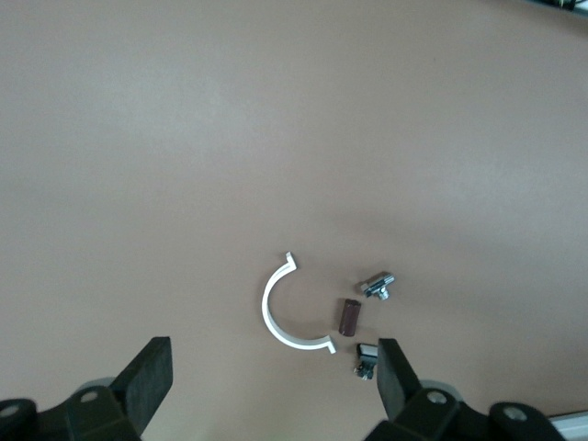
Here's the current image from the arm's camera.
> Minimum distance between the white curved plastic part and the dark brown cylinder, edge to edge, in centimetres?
1.9 centimetres
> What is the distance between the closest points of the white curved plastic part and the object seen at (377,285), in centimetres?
9.2 centimetres
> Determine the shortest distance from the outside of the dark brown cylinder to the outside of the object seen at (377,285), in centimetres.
1.7 centimetres
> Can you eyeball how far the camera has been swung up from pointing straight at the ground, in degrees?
9°
